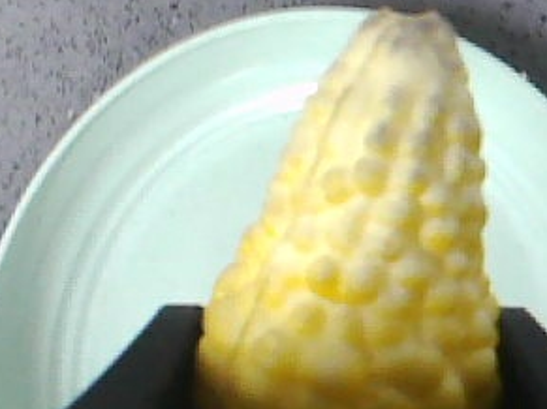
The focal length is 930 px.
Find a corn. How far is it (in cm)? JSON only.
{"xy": [350, 374], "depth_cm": 9.4}
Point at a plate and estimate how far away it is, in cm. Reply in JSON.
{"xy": [136, 211], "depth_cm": 29.4}
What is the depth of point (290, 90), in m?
0.282
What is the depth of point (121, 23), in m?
0.330
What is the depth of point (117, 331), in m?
0.289
